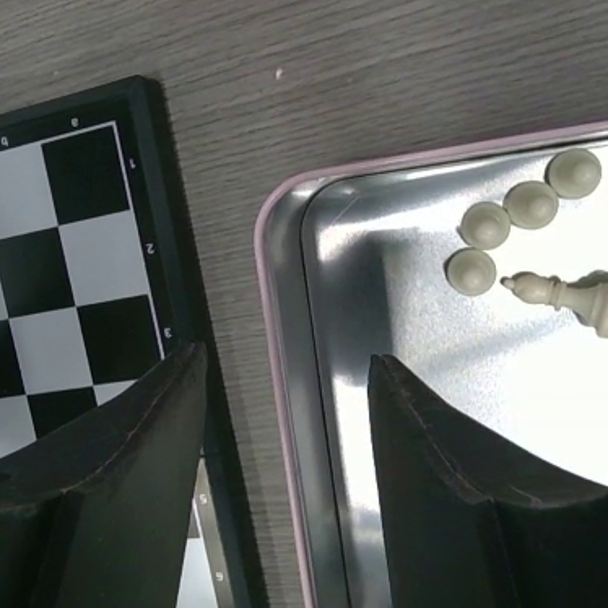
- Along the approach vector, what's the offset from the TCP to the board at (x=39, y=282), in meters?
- 0.079 meters from the fingertips.
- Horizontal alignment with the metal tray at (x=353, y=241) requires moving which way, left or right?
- My answer: right.
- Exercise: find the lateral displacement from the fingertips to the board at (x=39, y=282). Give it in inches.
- About 3.8 inches to the left.
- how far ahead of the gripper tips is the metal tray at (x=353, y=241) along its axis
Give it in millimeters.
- Still 77 millimeters.
